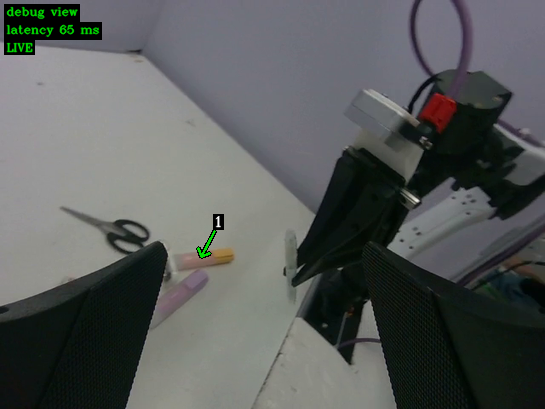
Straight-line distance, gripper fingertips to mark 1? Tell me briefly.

Close to 37.3 cm.

